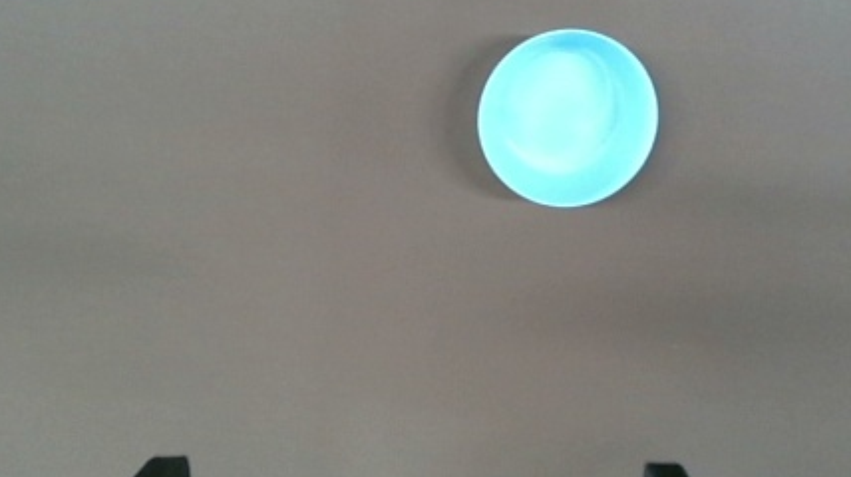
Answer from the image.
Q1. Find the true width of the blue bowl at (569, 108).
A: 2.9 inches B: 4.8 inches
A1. B: 4.8 inches

